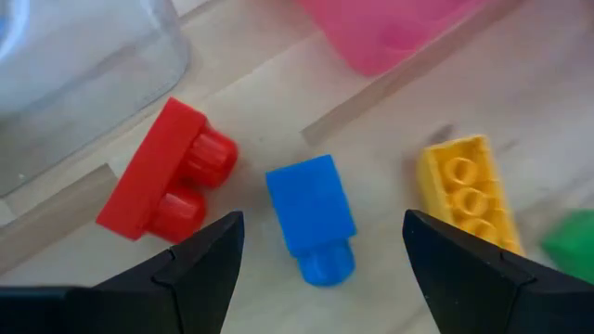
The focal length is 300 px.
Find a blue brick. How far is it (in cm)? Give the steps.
Location: (312, 218)
Edges: (297, 163), (336, 285)
Size in pixels = √((336 − 297)² + (285 − 163)²) = 128 px
Physical size ≈ 5.8 cm
Distance = focal length × physical size / size in pixels = 300 × 5.8 / 128 = 13.6 cm
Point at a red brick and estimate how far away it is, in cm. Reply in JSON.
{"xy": [167, 172], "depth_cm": 13.1}
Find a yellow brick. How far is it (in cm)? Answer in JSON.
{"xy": [468, 189], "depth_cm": 14.9}
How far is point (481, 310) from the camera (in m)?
0.069
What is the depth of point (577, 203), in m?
0.176
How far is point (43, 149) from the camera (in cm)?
15.7
